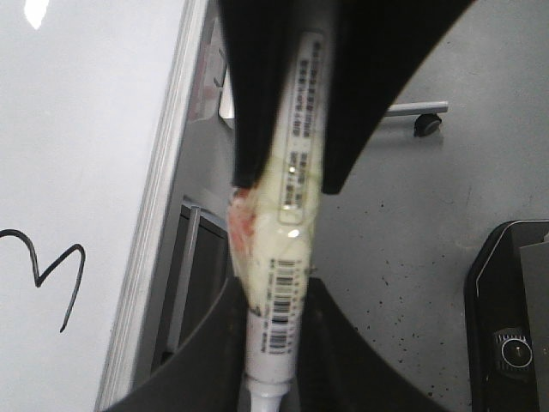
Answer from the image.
Checking: how far is point (123, 75) from my camera right now in cm?
Approximately 30.2 centimeters
How far from the camera would you say point (105, 22) is in cm?
Approximately 30.1 centimeters
Has point (18, 153) got more than 20 centimeters of space between it and the camera? True or false?
True
What is the depth value of point (327, 286) in cm?
Approximately 106.2 centimeters
What depth would a depth sensor at the camera report for point (46, 45) in cm?
Approximately 27.3 centimeters
what is distance of point (494, 306) to the camera
(Unit: cm)
Approximately 81.5 centimeters
